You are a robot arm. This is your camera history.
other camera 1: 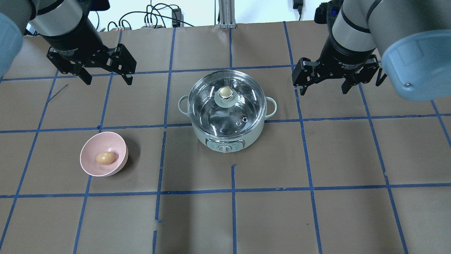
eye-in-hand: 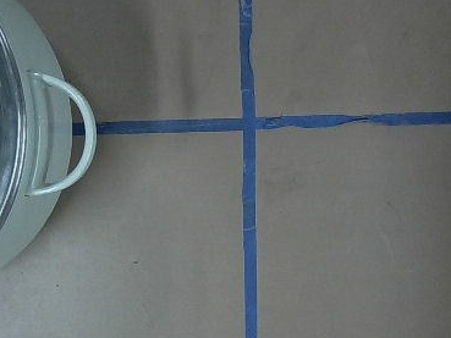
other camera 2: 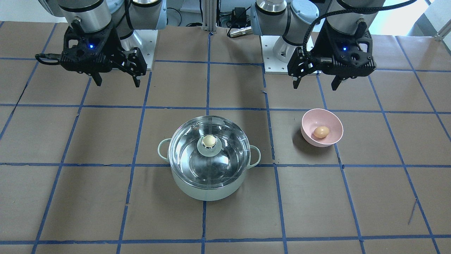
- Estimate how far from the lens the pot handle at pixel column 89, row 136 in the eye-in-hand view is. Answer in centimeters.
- Around 33.1 centimetres
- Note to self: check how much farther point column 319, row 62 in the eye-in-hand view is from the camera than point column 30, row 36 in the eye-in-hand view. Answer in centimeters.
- Around 10.0 centimetres
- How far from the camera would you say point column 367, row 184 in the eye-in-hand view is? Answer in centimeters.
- Around 46.4 centimetres
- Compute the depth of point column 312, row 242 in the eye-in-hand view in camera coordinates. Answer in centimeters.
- Around 46.4 centimetres
